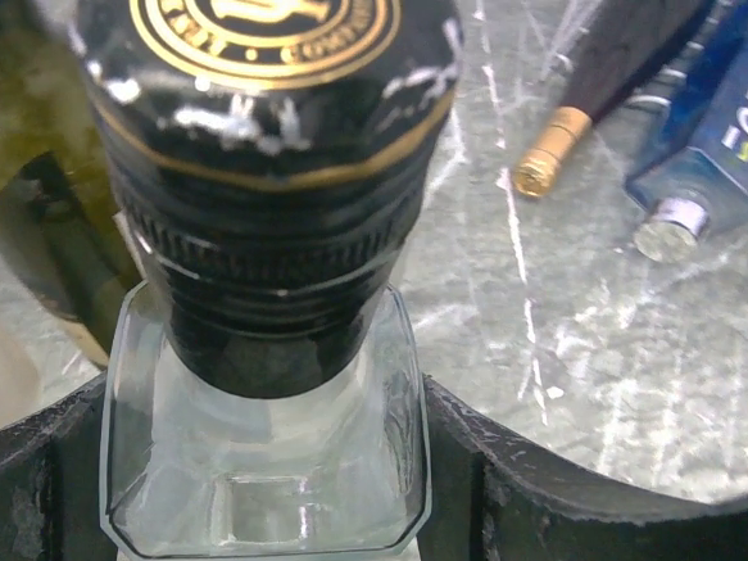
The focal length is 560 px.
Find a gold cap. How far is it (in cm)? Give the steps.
Pixel: (570, 122)
Edge pixels: (523, 192), (576, 109)
Size in the image = sqrt((576 - 523)^2 + (192 - 109)^2) = 98 px
Actual size ≈ 6.7 cm
Depth = focal length * actual size / size in the image = 560 * 6.7 / 98 = 38.3 cm
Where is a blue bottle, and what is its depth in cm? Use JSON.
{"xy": [702, 180], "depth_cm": 31.9}
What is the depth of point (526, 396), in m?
0.33
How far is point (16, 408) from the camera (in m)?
0.23
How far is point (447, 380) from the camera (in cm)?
33.5
